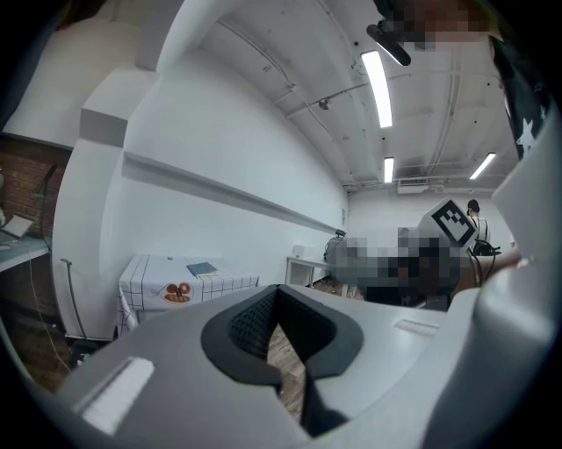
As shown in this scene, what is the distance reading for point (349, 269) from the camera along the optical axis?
149 mm

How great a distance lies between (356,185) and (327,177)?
5.917 ft

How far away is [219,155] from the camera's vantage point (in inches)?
43.57

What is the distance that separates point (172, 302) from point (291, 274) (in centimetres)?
186.0

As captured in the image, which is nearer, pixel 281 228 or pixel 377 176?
pixel 281 228

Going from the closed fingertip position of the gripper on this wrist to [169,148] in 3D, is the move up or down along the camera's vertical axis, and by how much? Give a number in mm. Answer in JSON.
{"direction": "up", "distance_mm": 630}

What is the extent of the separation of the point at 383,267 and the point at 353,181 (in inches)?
184.35

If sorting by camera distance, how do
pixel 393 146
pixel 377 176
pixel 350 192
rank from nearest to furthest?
pixel 393 146, pixel 377 176, pixel 350 192

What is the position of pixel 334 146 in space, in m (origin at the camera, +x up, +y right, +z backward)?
(1.647, 1.166, -2.504)

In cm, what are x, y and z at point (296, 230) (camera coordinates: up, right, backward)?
(-12.5, 29.1, -231.8)

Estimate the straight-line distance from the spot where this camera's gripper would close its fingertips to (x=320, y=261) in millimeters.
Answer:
1897

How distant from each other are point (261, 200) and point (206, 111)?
1129mm

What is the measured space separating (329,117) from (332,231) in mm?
2913

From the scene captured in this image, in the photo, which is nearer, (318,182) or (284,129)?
(284,129)

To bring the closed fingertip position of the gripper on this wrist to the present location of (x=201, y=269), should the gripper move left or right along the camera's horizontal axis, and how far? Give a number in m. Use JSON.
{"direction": "left", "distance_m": 0.519}

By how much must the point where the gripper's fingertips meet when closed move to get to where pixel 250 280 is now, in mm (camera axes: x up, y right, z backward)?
(-334, -205, -734)

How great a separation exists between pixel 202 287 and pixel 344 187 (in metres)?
5.003

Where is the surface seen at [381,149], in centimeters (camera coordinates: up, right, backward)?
(183.4, 252.2, -255.9)

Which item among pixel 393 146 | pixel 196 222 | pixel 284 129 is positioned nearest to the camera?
pixel 196 222

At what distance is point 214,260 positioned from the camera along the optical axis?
44.51 inches

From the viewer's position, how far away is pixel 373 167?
3302mm

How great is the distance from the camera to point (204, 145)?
98.0 cm

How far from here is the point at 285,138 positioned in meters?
1.887

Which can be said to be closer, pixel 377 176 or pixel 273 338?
pixel 273 338

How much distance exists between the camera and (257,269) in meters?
1.665

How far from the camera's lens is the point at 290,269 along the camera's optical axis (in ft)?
6.916

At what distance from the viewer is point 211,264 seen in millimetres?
977
